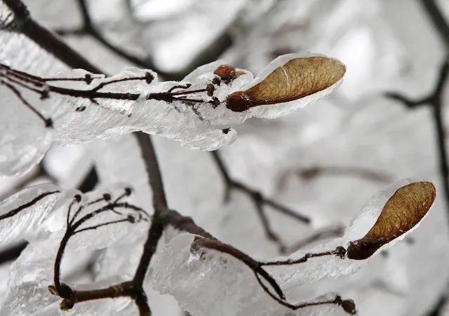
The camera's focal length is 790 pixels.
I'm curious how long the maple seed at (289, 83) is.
about 3.1 cm
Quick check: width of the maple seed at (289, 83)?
about 0.9 cm
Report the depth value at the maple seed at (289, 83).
about 19.8 cm
